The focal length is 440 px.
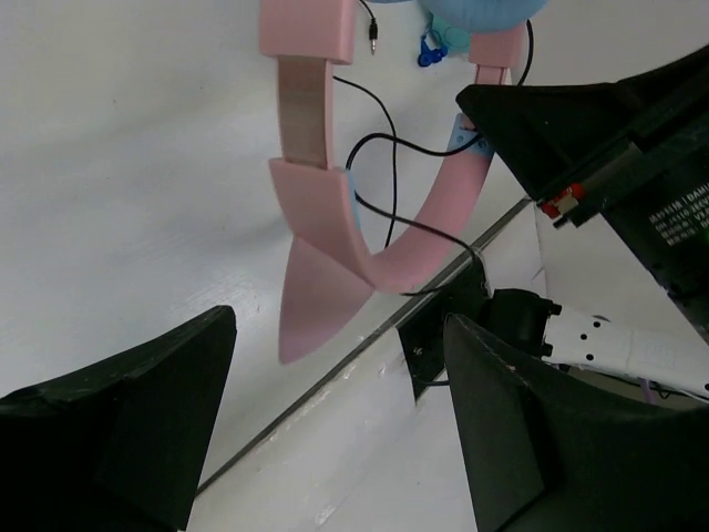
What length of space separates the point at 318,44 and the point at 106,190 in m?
0.243

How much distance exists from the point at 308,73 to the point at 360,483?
1.650 ft

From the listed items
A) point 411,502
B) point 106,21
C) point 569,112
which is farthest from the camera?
point 411,502

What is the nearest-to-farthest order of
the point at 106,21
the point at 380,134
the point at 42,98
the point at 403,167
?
the point at 42,98 → the point at 106,21 → the point at 380,134 → the point at 403,167

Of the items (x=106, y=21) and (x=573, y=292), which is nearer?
(x=106, y=21)

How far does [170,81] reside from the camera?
12.71 inches

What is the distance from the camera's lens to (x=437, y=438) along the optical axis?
24.74 inches

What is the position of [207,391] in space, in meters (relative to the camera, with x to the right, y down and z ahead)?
(-0.044, 0.036, 0.129)

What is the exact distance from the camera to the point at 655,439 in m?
0.048

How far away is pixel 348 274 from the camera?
6.63 inches

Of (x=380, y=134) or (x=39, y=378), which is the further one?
(x=380, y=134)

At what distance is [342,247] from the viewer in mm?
155

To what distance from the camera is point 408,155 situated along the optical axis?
1.713ft

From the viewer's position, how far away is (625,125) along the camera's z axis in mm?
206

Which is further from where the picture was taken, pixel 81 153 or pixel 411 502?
pixel 411 502

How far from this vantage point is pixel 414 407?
0.580 metres

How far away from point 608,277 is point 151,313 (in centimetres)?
71.7

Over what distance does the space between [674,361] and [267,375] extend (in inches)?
15.57

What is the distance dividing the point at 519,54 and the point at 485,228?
0.446 meters

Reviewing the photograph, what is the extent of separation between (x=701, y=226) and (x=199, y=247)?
0.323 meters

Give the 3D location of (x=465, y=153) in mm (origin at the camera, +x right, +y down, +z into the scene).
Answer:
(67, -70, 261)

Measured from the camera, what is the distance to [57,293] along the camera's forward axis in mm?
285

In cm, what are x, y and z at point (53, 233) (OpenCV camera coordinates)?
(-19.6, -2.4, 28.1)
